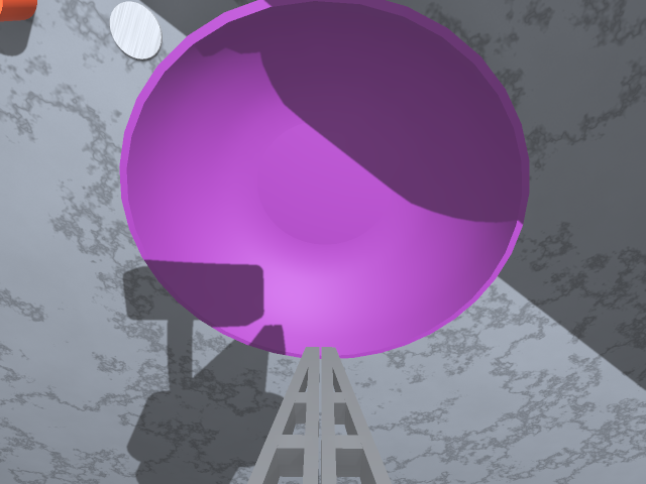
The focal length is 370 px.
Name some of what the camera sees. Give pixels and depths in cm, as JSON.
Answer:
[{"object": "bowl", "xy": [324, 175], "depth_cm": 20.3}, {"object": "coin", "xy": [135, 30], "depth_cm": 16.9}]

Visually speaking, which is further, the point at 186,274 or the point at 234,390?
the point at 234,390

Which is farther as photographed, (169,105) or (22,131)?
(22,131)

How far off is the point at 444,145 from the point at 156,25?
14.3 cm

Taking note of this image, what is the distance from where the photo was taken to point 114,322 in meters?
0.273

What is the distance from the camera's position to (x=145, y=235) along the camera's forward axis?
0.180 metres

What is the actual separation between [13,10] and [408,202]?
7.82 inches

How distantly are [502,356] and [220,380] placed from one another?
0.221m

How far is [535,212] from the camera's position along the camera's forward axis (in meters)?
0.216

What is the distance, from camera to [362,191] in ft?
0.679

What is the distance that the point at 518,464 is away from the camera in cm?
36.4

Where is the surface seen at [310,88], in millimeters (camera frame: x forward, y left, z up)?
(176, 6, 72)

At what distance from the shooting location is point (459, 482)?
38.6 centimetres

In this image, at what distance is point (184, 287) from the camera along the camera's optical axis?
0.200 metres

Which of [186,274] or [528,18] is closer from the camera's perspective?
[528,18]

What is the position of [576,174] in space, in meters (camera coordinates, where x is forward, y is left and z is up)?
(0.203, -0.138, 0.036)

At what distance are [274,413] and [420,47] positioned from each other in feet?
0.994

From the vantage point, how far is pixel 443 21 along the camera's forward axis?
6.54 inches
